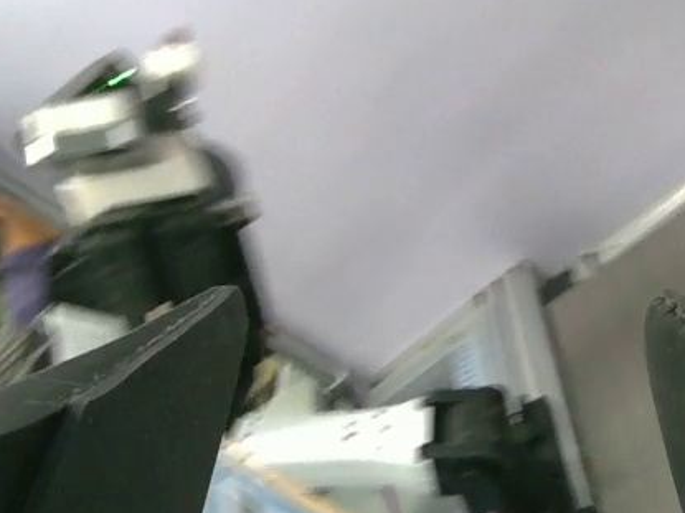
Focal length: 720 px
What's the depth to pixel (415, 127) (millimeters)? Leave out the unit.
768
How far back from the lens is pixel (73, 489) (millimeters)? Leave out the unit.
90
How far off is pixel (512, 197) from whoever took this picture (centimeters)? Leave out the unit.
81.8
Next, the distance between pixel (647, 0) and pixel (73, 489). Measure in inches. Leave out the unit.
28.3
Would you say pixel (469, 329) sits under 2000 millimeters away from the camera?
Yes.
